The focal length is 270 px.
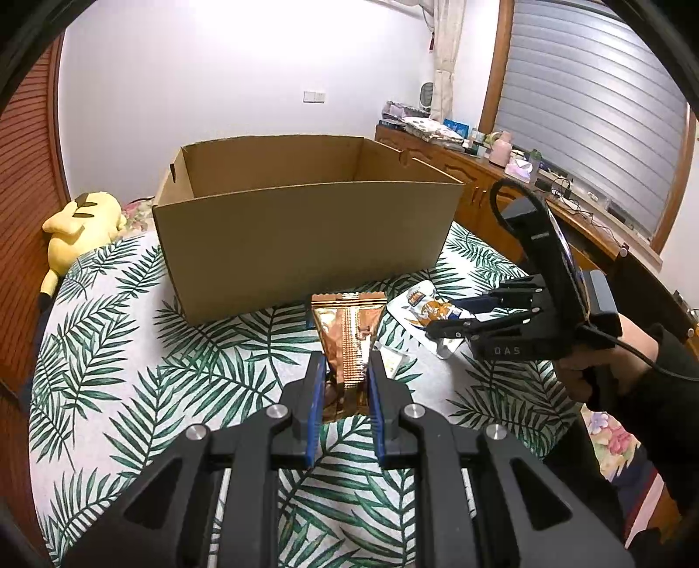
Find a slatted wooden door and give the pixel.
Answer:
(26, 184)

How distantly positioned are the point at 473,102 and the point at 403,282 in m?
2.014

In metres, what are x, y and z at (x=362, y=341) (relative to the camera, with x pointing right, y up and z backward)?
(0.007, -0.023, -0.121)

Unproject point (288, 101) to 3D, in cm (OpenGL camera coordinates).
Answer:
(-42.7, 136.5, -155.3)

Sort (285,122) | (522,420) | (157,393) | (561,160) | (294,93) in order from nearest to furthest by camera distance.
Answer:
1. (157,393)
2. (522,420)
3. (561,160)
4. (294,93)
5. (285,122)

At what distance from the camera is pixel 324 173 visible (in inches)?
16.66

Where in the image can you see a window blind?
(590, 101)

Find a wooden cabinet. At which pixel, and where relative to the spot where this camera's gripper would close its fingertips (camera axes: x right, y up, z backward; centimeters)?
(463,175), offset (69.7, 72.7, -127.7)

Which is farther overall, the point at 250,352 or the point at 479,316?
the point at 479,316

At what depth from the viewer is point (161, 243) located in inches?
6.16

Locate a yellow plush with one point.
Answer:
(79, 227)

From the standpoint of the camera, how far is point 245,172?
0.358 meters

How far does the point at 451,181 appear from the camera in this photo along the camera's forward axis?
282 millimetres

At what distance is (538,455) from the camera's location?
0.510 ft

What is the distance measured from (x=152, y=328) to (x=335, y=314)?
0.201 meters

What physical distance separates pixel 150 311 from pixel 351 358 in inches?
9.10

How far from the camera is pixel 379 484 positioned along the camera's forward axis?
0.143m

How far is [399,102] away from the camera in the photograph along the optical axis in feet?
6.255

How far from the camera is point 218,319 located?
23.1cm

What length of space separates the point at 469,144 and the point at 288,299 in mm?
1858

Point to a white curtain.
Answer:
(446, 57)

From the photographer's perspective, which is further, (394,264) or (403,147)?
(403,147)
